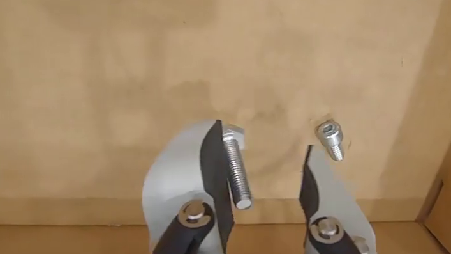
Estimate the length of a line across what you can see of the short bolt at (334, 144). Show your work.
True size: about 2.4 cm
Edges: (323, 121), (342, 160)
Apparent size = sqrt((342 - 323)^2 + (160 - 121)^2) = 43 px
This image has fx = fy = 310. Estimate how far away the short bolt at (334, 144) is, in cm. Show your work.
Depth = focal length * true size / apparent size = 310 * 2.4 / 43 = 17.3 cm
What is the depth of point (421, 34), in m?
0.150
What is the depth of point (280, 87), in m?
0.153
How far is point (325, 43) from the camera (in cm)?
14.6
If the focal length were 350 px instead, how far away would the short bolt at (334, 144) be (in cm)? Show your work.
Depth = focal length * true size / apparent size = 350 * 2.4 / 43 = 19.5 cm
